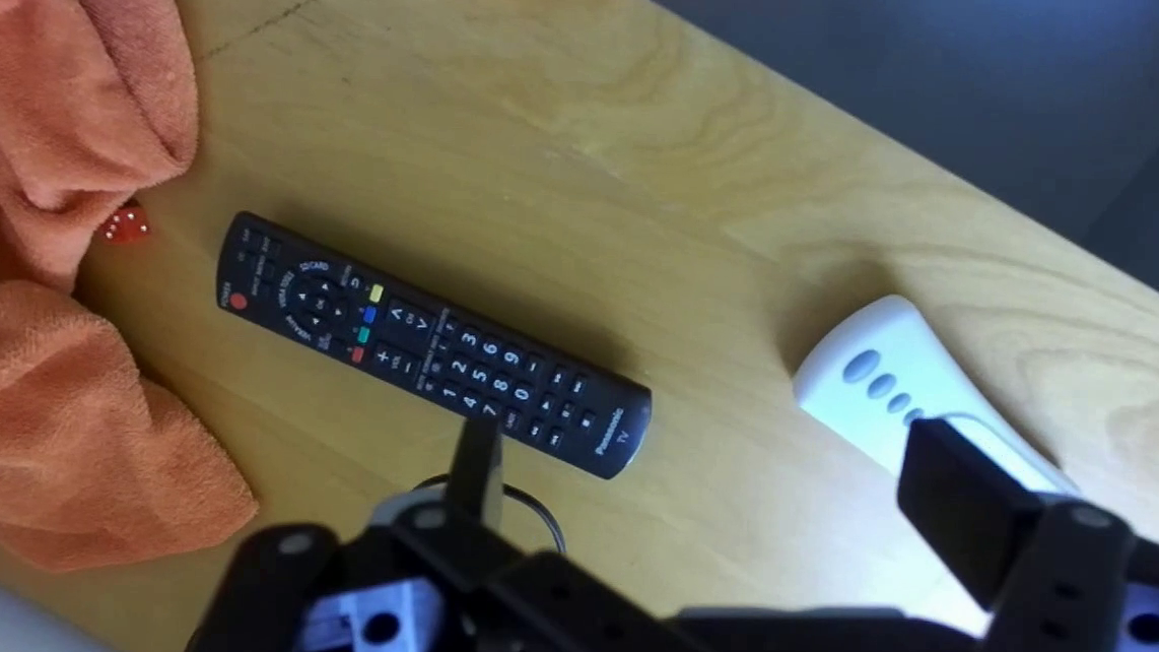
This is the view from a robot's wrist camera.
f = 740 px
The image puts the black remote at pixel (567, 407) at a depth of 34 centimetres.
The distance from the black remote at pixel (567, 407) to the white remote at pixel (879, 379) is 13 centimetres.
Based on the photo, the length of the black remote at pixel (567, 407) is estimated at 21 centimetres.
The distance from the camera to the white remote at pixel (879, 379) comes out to 30 centimetres.
